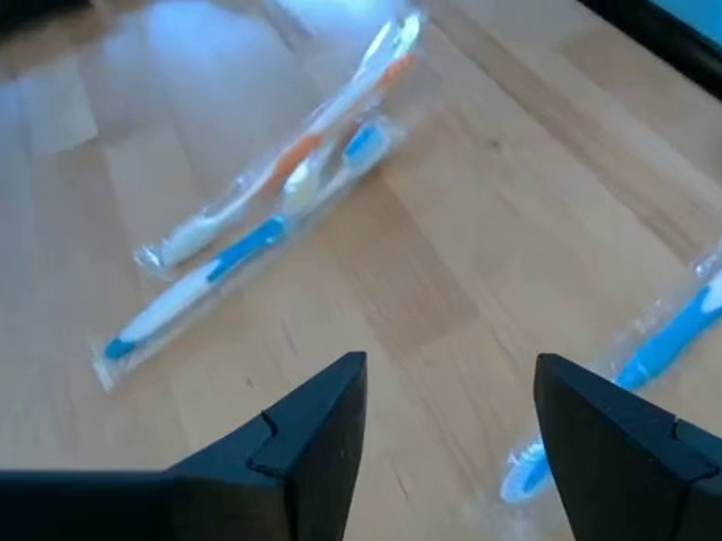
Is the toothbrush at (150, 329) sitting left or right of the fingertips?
The toothbrush at (150, 329) is positioned to the gripper's left.

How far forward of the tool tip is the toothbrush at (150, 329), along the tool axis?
Along where the gripper points, the separation between its tips and the toothbrush at (150, 329) is 0.13 meters.

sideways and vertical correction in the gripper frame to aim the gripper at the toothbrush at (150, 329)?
The sideways and vertical offset from the gripper's axis to the toothbrush at (150, 329) is 0.13 meters to the left and 0.05 meters down.

